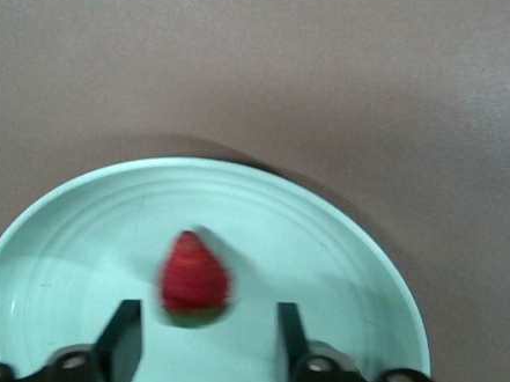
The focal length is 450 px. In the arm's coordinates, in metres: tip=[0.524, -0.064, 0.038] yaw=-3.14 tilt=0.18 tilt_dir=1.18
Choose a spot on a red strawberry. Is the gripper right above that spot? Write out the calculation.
Red strawberry: pixel (194, 283)
Going straight down, the gripper lands at: (215, 306)
Offset right in the image ≈ -0.008 m
Offset up in the image ≈ 0.012 m
Image right, in the arm's axes = (cos(yaw), sin(yaw)) = (cos(-3.14), sin(-3.14)) = (-1.000, -0.002)
Image up, in the arm's axes = (-sin(yaw), cos(yaw)) = (0.002, -1.000)
Move = offset right × image right + offset up × image up = -0.008 × (-1.000, -0.002) + 0.012 × (0.002, -1.000) = (0.008, -0.012) m
Target = tip + move = (0.524, -0.064) + (0.008, -0.012) = (0.532, -0.076) m
Length of the move = √(0.008² + (-0.012)²) = 0.014 m
Lined up (within 0.02 m)? 0.014 < 0.02, so yes
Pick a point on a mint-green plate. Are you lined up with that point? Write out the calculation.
Mint-green plate: pixel (87, 249)
Going straight down, the gripper lands at: (215, 306)
Offset right in the image ≈ -0.060 m
Offset up in the image ≈ 0.018 m
Image right, in the arm's axes = (cos(yaw), sin(yaw)) = (cos(-3.14), sin(-3.14)) = (-1.000, -0.002)
Image up, in the arm's axes = (-sin(yaw), cos(yaw)) = (0.002, -1.000)
Move = offset right × image right + offset up × image up = -0.060 × (-1.000, -0.002) + 0.018 × (0.002, -1.000) = (0.060, -0.018) m
Target = tip + move = (0.524, -0.064) + (0.060, -0.018) = (0.584, -0.082) m
Length of the move = √(0.060² + (-0.018)²) = 0.063 m
Lined up (within 0.02 m)? 0.063 ≥ 0.02, so no
